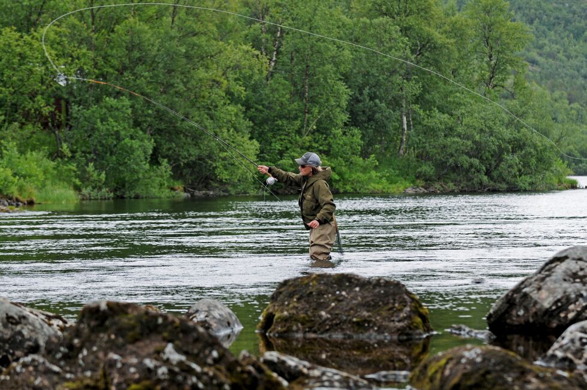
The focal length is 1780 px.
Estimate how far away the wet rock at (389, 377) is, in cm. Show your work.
Edge pixels: (363, 376), (409, 376)
Actual size ≈ 33.6 cm
Size in pixels = 409 - 363 = 46 px
Depth = focal length * actual size / size in pixels = 1780 * 33.6 / 46 = 1300.2 cm
